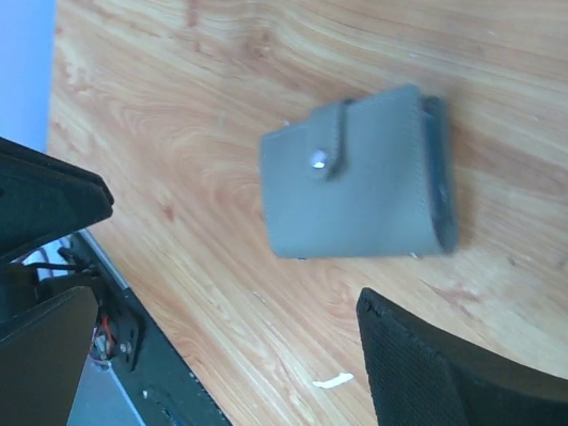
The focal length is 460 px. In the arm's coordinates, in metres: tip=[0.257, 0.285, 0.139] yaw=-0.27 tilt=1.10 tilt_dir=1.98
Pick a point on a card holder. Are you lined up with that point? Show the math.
Card holder: pixel (355, 164)
Going straight down, the gripper lands at: (421, 260)
Error right in the picture ≈ -0.023 m
Error up in the picture ≈ 0.046 m
Picture right, in the arm's axes = (cos(yaw), sin(yaw)) = (cos(-0.27), sin(-0.27)) = (0.964, -0.267)
Picture up, in the arm's axes = (-sin(yaw), cos(yaw)) = (0.267, 0.964)
Move = error right × picture right + error up × picture up = -0.023 × (0.964, -0.267) + 0.046 × (0.267, 0.964) = (-0.010, 0.050) m
New position = tip + move = (0.257, 0.285) + (-0.010, 0.050) = (0.247, 0.335) m
Length of the move = √((-0.010)² + 0.050²) = 0.051 m
Lined up (within 0.02 m)? 0.051 ≥ 0.02, so no
